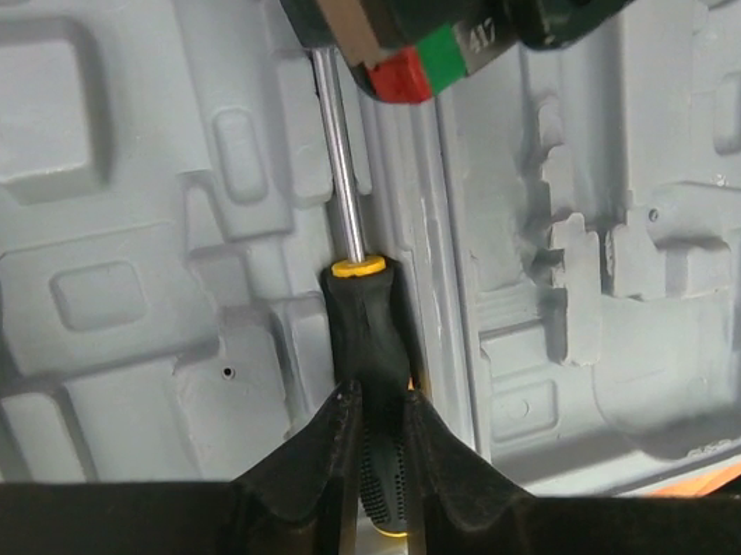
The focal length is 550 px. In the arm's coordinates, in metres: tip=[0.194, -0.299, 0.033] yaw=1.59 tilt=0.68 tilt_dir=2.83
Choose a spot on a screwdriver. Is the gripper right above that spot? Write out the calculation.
Screwdriver: pixel (367, 347)
Spot straight below the gripper: (381, 397)
Error right in the picture ≈ -0.005 m
Error up in the picture ≈ 0.015 m
Picture right, in the arm's axes = (cos(yaw), sin(yaw)) = (cos(1.59), sin(1.59)) = (-0.019, 1.000)
Picture up, in the arm's axes = (-sin(yaw), cos(yaw)) = (-1.000, -0.019)
Move = error right · picture right + error up · picture up = -0.005 · (-0.019, 1.000) + 0.015 · (-1.000, -0.019) = (-0.015, -0.005) m
Target = tip + move = (0.194, -0.299) + (-0.015, -0.005) = (0.179, -0.304) m
Length of the move = √((-0.015)² + (-0.005)²) = 0.016 m
Lined up (within 0.02 m)? 0.016 < 0.02, so yes
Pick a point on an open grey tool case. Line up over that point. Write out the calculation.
Open grey tool case: pixel (97, 267)
Spot straight below the gripper: (381, 397)
Error right in the picture ≈ -0.071 m
Error up in the picture ≈ 0.034 m
Picture right, in the arm's axes = (cos(yaw), sin(yaw)) = (cos(1.59), sin(1.59)) = (-0.019, 1.000)
Picture up, in the arm's axes = (-sin(yaw), cos(yaw)) = (-1.000, -0.019)
Move = error right · picture right + error up · picture up = -0.071 · (-0.019, 1.000) + 0.034 · (-1.000, -0.019) = (-0.033, -0.072) m
Target = tip + move = (0.194, -0.299) + (-0.033, -0.072) = (0.161, -0.371) m
Length of the move = √((-0.033)² + (-0.072)²) = 0.079 m
Lined up before the move (within 0.02 m)? 0.079 ≥ 0.02, so no
